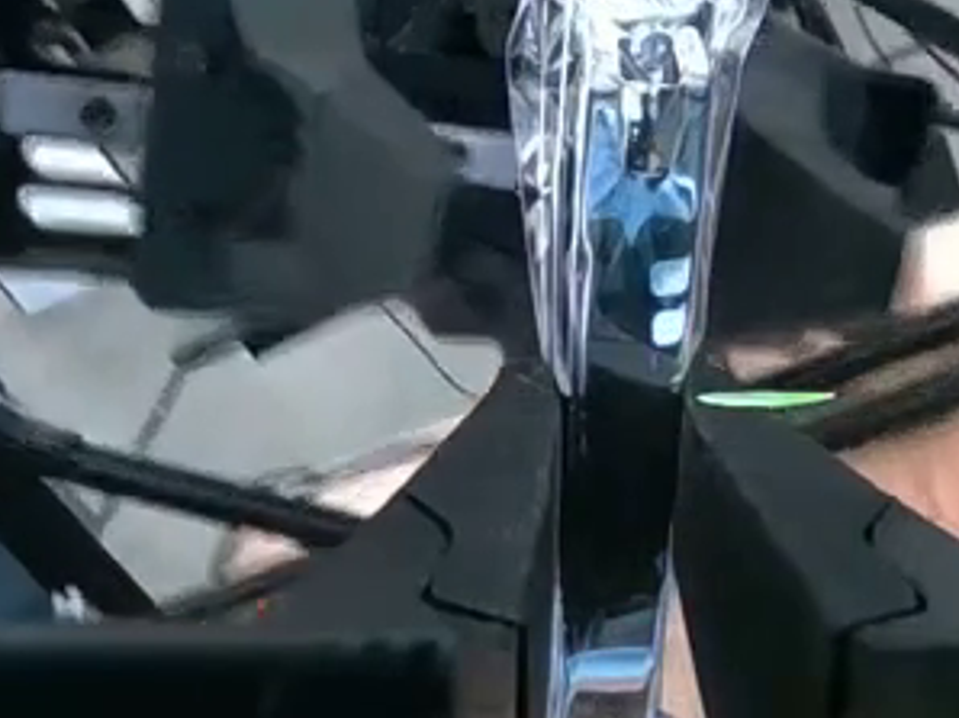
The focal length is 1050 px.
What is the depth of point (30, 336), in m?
4.282
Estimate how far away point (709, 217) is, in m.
0.098
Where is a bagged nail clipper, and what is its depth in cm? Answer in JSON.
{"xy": [632, 30], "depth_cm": 9.7}
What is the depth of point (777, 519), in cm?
7.2
